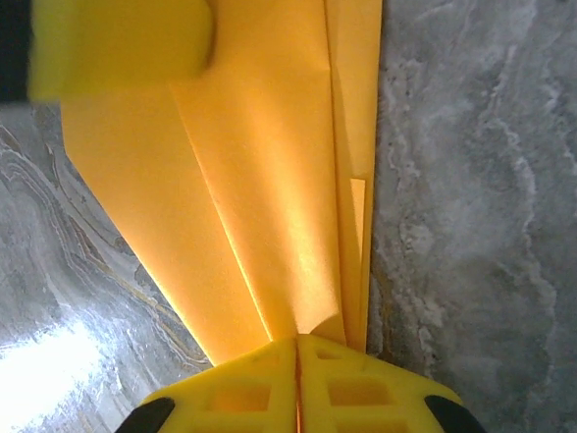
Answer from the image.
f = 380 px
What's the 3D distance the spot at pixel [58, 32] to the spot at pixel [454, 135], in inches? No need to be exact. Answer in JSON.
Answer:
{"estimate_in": 3}
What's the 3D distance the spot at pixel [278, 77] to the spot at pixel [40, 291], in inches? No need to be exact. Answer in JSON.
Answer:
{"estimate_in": 5}
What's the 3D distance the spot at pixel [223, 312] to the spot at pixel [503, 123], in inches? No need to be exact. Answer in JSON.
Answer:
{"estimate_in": 3}
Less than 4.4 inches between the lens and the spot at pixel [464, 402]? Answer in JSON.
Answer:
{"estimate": true}
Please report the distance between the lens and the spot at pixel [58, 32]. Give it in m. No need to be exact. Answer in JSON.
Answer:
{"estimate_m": 0.06}
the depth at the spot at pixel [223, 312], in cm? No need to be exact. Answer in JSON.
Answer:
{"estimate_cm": 10}
